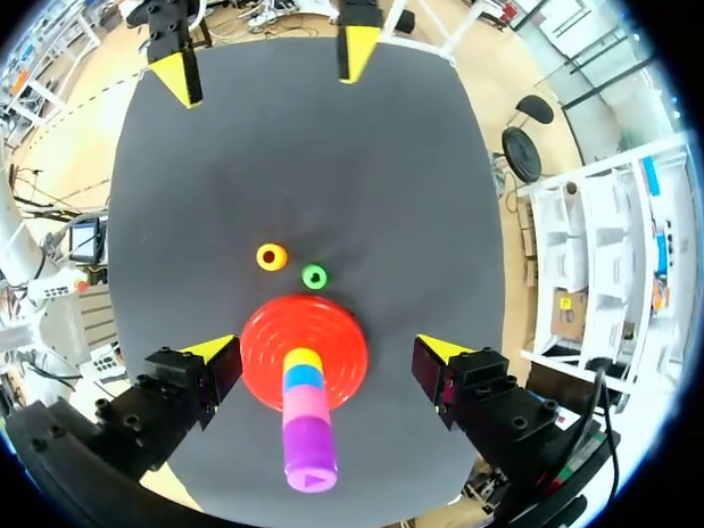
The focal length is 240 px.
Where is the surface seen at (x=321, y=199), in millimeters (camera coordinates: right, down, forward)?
(-40, -85, 307)

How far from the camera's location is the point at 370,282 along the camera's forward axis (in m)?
0.322

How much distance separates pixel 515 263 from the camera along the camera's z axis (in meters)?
1.283

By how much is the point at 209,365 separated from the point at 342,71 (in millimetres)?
152

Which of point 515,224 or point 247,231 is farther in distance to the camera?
point 515,224

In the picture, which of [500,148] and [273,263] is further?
[500,148]

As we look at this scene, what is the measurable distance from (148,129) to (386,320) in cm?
49.4

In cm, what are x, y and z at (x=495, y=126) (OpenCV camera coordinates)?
(107.0, -97.8, 131.4)

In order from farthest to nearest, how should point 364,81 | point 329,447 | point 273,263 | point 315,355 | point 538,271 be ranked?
1. point 538,271
2. point 364,81
3. point 315,355
4. point 273,263
5. point 329,447

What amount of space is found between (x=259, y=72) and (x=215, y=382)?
431mm

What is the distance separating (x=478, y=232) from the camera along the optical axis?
36.2 centimetres

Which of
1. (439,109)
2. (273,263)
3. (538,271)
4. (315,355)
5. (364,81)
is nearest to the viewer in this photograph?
(273,263)

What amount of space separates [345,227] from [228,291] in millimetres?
177

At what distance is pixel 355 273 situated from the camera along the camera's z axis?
31.7 cm

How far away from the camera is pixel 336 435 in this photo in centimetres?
31.4

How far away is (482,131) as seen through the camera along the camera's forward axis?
4.227ft

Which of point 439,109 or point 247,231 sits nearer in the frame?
point 247,231

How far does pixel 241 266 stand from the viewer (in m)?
0.285

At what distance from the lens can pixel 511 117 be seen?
1.349 m

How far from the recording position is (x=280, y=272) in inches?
11.65

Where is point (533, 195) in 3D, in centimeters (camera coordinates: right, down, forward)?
(119.5, -42.8, 118.6)

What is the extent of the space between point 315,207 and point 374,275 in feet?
0.393

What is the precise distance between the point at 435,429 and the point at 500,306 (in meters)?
0.258
